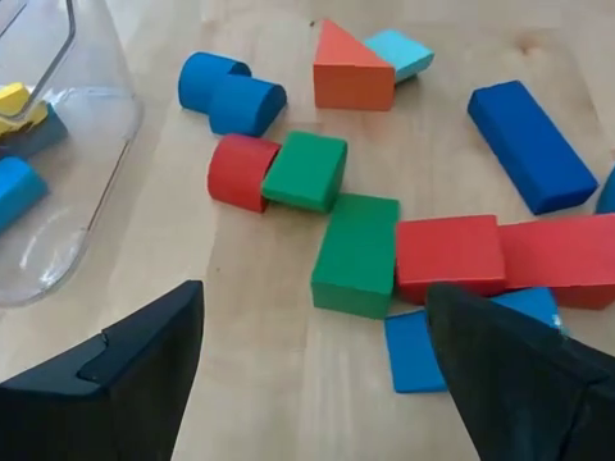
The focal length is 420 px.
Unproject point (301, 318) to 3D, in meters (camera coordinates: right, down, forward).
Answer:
(-0.003, 0.037, 0.174)

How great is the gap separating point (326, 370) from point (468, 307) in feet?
0.282

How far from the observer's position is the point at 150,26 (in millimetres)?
297

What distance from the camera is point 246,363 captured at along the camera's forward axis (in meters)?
0.165

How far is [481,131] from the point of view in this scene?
0.220 meters

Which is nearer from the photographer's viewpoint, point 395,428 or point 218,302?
point 395,428

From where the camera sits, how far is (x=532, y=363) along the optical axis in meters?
0.070

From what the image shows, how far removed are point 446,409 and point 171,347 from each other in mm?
113

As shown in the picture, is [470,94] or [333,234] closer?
[333,234]

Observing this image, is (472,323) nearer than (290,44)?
Yes

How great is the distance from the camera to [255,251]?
0.630ft

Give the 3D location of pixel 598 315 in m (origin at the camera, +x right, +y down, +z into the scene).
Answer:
(0.113, 0.033, 0.168)

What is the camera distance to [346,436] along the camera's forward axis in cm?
14.9

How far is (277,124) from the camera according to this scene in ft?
0.771

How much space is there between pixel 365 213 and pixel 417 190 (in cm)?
3.4

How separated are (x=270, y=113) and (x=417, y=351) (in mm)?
145

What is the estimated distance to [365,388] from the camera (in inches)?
6.20

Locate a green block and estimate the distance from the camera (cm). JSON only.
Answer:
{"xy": [356, 250], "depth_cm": 16.8}
